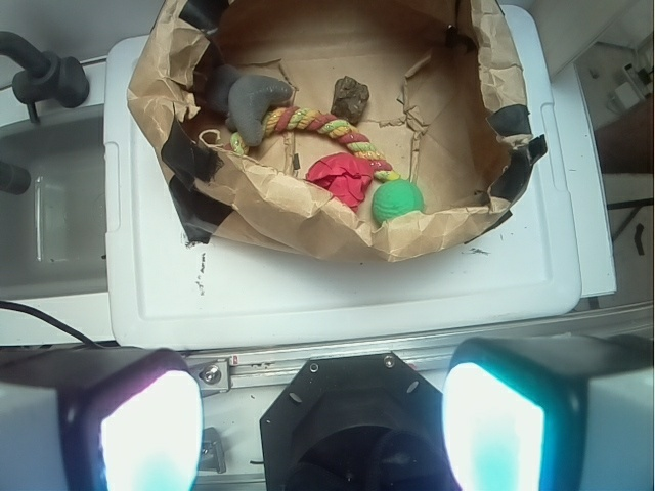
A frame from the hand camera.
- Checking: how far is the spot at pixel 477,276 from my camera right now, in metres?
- Approximately 0.286 m.
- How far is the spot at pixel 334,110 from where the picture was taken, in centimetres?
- 29.4 cm or so.
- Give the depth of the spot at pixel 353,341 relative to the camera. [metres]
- Close to 0.286 m.
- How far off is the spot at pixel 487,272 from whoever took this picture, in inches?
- Around 11.3 in.
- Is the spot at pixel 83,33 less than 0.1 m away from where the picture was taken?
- No.
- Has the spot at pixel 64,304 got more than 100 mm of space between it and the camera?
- Yes.
